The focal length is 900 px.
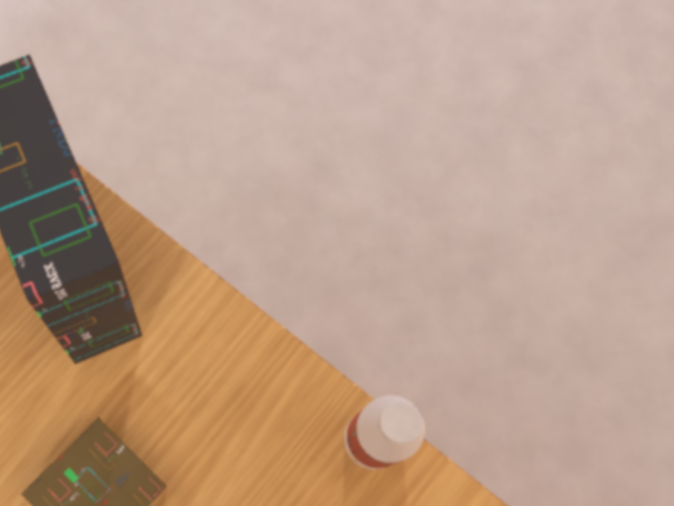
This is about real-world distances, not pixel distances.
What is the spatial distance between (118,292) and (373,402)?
21.3 centimetres

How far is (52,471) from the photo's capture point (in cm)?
68.9

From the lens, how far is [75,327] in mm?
649

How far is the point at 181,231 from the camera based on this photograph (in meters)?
1.458

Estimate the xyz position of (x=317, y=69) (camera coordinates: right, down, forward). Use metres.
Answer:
(-0.036, -0.317, 1.583)

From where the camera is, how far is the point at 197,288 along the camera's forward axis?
2.566 ft

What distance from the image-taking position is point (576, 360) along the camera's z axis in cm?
148.1

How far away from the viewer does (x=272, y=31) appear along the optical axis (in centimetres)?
159.6

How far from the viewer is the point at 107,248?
22.18 inches

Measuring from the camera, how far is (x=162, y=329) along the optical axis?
2.514ft

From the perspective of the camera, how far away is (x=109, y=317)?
2.176 ft

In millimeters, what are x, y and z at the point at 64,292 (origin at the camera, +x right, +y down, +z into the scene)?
(-176, 25, 567)

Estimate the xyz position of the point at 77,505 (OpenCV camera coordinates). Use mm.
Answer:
(-205, 200, 684)
